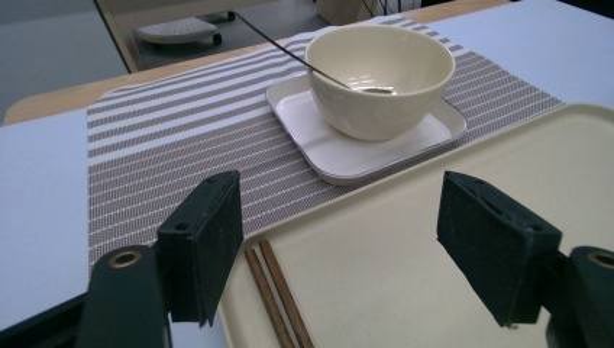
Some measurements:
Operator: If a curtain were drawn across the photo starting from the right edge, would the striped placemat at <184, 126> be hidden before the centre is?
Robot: No
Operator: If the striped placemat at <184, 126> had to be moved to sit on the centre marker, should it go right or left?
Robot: Right
